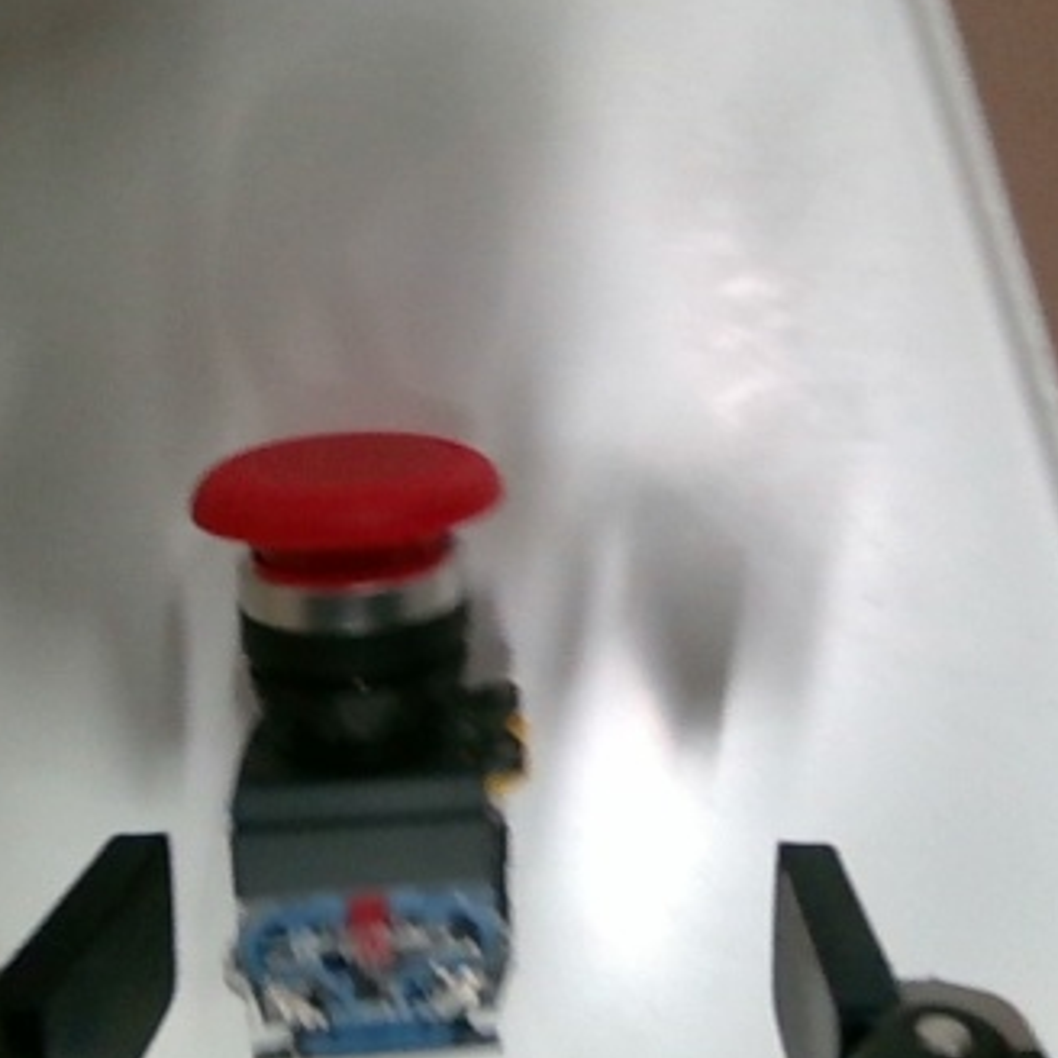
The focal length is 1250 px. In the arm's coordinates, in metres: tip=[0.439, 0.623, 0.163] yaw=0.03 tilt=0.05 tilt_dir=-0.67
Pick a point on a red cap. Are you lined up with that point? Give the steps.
Red cap: pixel (340, 511)
Going straight down, the gripper lands at: (484, 879)
Error right in the picture ≈ -0.018 m
Error up in the picture ≈ 0.050 m
Picture right, in the arm's axes = (cos(yaw), sin(yaw)) = (cos(0.03), sin(0.03)) = (1.000, 0.030)
Picture up, in the arm's axes = (-sin(yaw), cos(yaw)) = (-0.030, 1.000)
Move = error right × picture right + error up × picture up = -0.018 × (1.000, 0.030) + 0.050 × (-0.030, 1.000) = (-0.019, 0.049) m
Goal = tip + move = (0.439, 0.623) + (-0.019, 0.049) = (0.420, 0.672) m
Distance to move = √((-0.019)² + 0.049²) = 0.053 m
Lined up (within 0.02 m)? 0.053 ≥ 0.02, so no
